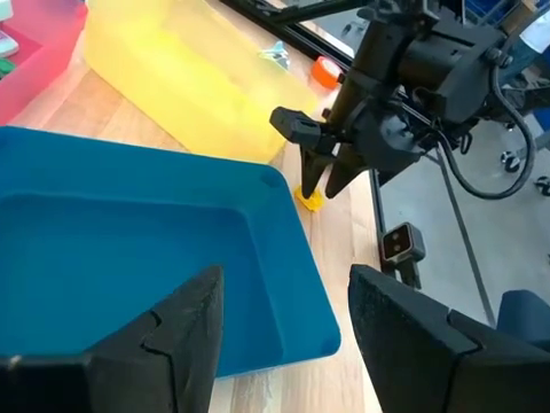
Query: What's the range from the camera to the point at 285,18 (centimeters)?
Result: about 71 cm
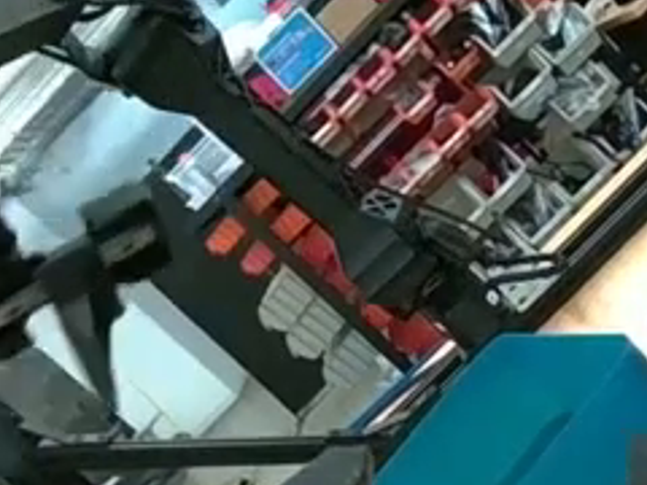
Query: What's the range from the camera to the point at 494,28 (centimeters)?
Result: about 239 cm
